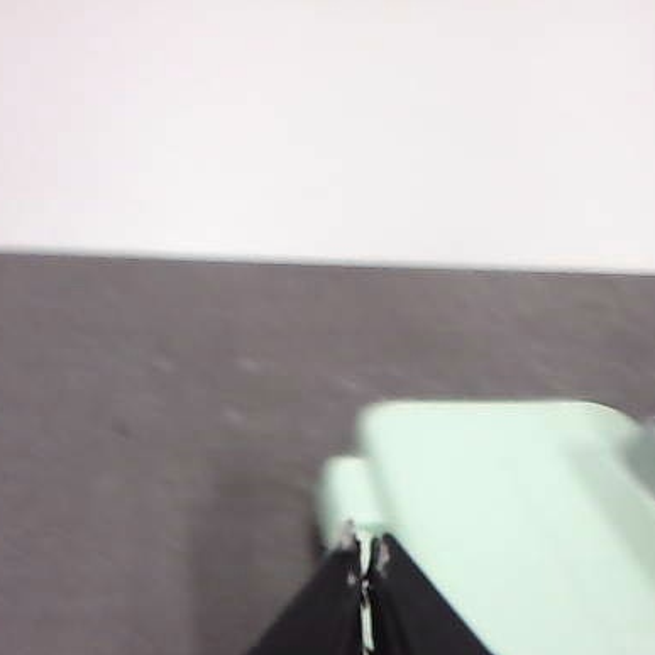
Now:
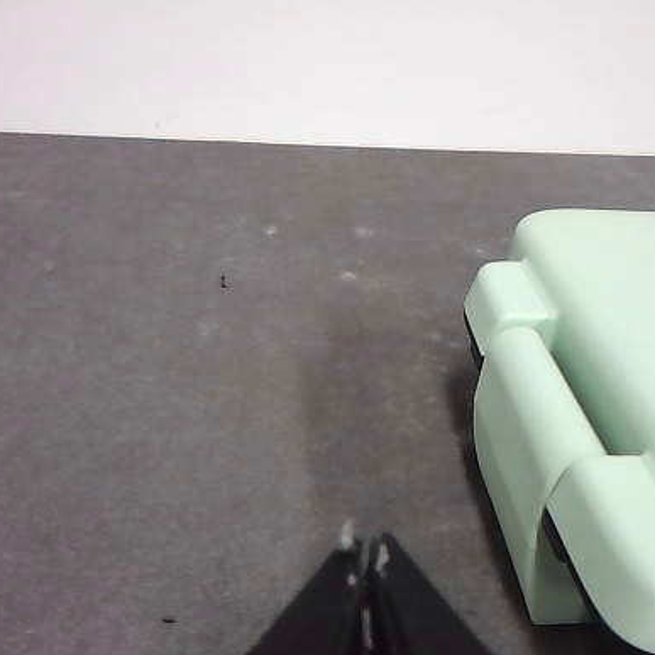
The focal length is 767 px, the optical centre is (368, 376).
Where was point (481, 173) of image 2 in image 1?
[357, 292]
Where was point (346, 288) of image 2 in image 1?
[230, 431]
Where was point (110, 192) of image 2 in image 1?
[16, 323]
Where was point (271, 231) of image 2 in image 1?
[166, 366]
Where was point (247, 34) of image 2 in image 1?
[145, 169]
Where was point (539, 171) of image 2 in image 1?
[407, 290]
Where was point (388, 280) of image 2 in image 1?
[268, 420]
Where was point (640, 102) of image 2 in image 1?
[494, 228]
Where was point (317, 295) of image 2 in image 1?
[205, 440]
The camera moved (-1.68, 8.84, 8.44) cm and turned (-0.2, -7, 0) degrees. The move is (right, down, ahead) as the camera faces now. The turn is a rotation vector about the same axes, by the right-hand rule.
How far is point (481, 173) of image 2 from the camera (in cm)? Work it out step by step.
Match in image 1: (357, 292)
Lens distortion: small
With the camera's turn undone = (357, 292) rotated by (0.2, 7, 0) degrees = (451, 289)
Disparity in y = 289 − 173 = 116 px
Pixels from centre = 289 − 376 = -87 px
Depth = (focal length × move down − pixels from centre × move ahead) ÷ disparity = (767 × 8.84 − (-87) × 8.44) ÷ 116 = (6780.28 − (-734.28)) ÷ 116 = 7514.56 ÷ 116 = 64.8 cm
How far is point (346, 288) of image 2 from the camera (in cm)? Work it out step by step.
Match in image 1: (230, 431)
Lens distortion: small
With the camera's turn undone = (230, 431) rotated by (0.2, 7, 0) degrees = (325, 428)
Disparity in y = 428 − 288 = 140 px
Pixels from centre = 428 − 376 = 52 px
Depth = (focal length × move down − pixels from centre × move ahead) ÷ disparity = (767 × 8.84 − 52 × 8.44) ÷ 140 = (6780.28 − 438.88) ÷ 140 = 6341.4 ÷ 140 = 45.3 cm
